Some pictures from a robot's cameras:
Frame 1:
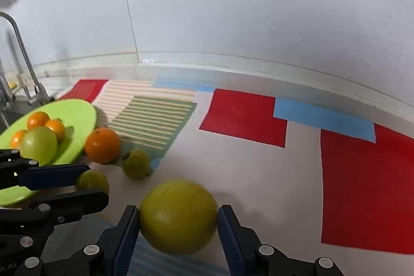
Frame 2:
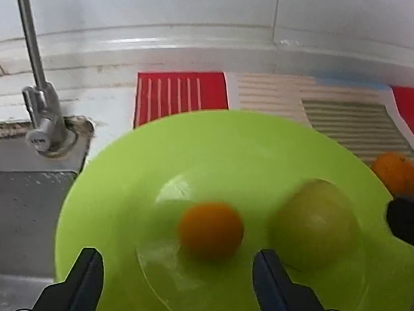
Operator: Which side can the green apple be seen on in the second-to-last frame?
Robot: left
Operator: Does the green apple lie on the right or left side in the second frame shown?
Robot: right
